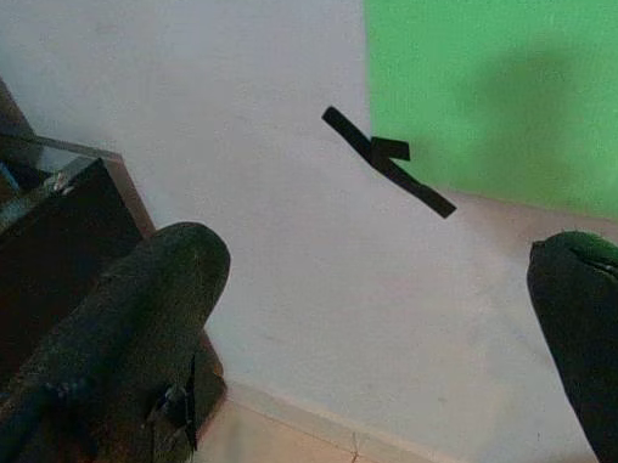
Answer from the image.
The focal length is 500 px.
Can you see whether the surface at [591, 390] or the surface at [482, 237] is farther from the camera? The surface at [482, 237]
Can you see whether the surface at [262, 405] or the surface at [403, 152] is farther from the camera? The surface at [262, 405]
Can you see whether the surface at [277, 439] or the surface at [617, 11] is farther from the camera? The surface at [277, 439]
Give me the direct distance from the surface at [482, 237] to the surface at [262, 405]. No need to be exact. 23 inches
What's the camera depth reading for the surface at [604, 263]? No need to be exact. 3 inches
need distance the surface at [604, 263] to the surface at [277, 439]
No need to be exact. 33 inches
